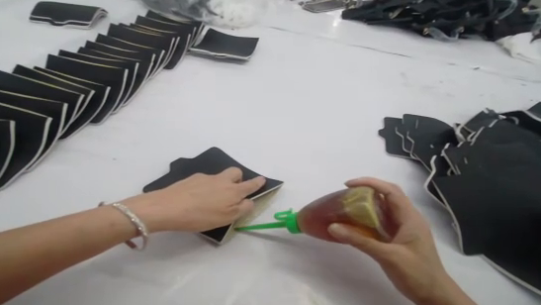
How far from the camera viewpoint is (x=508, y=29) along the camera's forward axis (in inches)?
45.04

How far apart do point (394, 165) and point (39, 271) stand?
443 millimetres

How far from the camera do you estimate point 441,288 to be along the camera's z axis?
0.25 meters

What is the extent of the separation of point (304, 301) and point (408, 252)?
0.12 metres

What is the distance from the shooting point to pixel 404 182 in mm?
448

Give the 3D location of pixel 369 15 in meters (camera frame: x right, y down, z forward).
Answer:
(0.322, -0.591, 0.997)

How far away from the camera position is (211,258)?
0.31 m

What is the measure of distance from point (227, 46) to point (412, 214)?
57.9cm

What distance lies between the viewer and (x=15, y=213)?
30.6 centimetres

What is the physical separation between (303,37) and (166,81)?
466mm

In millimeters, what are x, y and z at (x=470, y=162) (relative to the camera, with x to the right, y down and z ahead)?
(263, 16, 417)

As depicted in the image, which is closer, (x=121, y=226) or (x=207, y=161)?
(x=121, y=226)

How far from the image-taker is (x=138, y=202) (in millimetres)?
244

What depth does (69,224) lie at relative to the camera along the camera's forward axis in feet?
0.70

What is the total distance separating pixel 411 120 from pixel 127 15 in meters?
0.74

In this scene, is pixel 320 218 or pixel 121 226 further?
pixel 320 218

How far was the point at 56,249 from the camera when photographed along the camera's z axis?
205mm

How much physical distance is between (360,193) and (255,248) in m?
0.14

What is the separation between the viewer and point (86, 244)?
214mm

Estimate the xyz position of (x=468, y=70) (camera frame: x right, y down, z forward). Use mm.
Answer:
(541, -301, 855)
